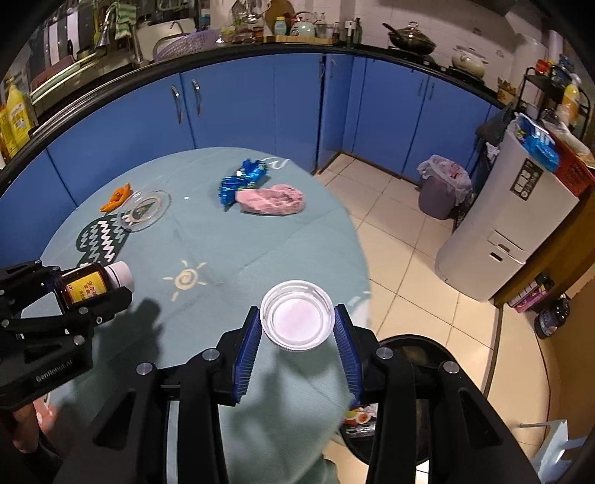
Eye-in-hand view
**how far apart the shallow white lid located at 296,315 and the tiled floor located at 402,238
(A) 70.6 centimetres
(B) 46.9 centimetres
(C) 106.3 centimetres**
(C)

**What's the additional depth of the tiled floor located at 402,238 compared with the spot at pixel 391,339?
(A) 73.4 centimetres
(B) 125.3 centimetres
(C) 213.9 centimetres**
(A)

**How much farther off is the spot at pixel 213,96 than the shallow white lid located at 296,315?
(A) 178.7 centimetres
(B) 83.4 centimetres
(C) 39.0 centimetres**
(C)

**Depth reading at the spot at pixel 356,379?
(A) 7.1 centimetres
(B) 14.2 centimetres**
(A)

**How far is the spot at pixel 213,96 located from the spot at pixel 178,308?
(A) 104.4 centimetres
(B) 60.9 centimetres**
(B)

**How far is the spot at pixel 356,379 located from the spot at pixel 341,80?
(A) 85.1 centimetres
(B) 135.6 centimetres**
(B)

**More than 16 centimetres between the camera and the spot at pixel 237,272?
(A) Yes
(B) No**
(A)

